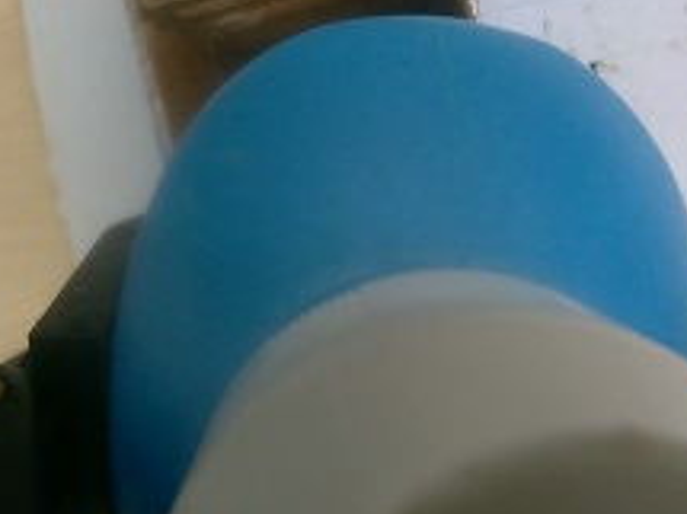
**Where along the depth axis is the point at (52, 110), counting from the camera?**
15.5 in

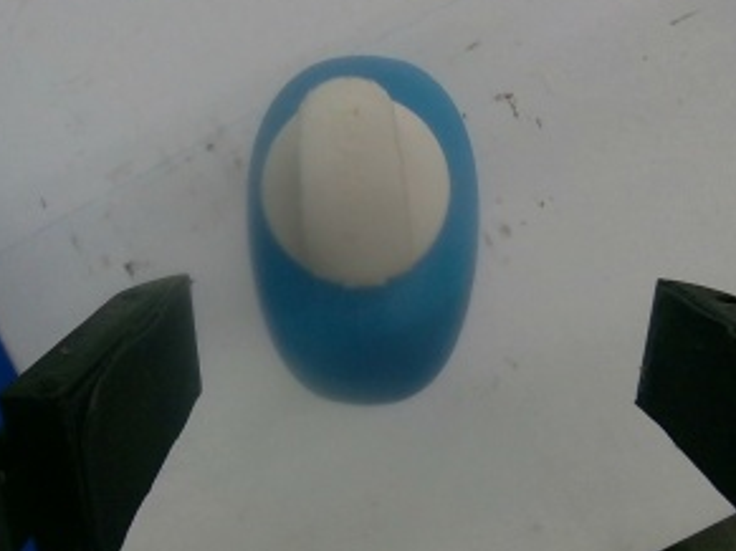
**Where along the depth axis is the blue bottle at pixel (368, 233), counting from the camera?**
3.6 in

